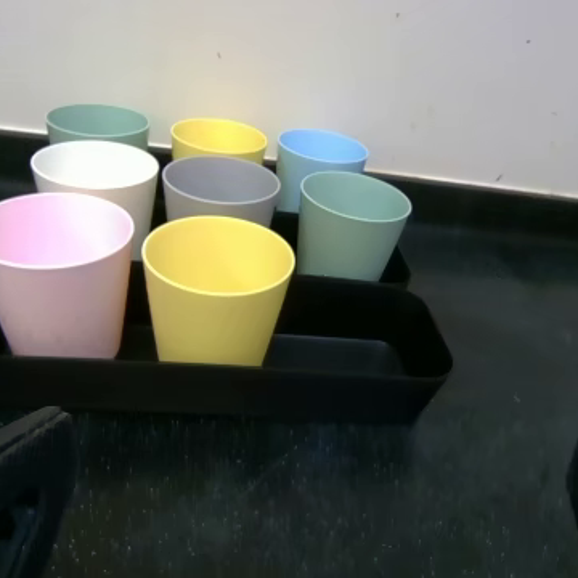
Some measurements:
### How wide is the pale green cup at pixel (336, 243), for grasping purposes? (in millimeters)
63

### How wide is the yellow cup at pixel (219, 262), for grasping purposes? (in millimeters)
66

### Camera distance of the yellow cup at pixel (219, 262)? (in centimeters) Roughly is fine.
29

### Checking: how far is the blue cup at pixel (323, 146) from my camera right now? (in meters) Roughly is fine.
0.44

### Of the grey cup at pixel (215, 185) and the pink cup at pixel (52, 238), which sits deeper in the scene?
grey cup

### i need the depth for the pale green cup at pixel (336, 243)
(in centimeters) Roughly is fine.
33

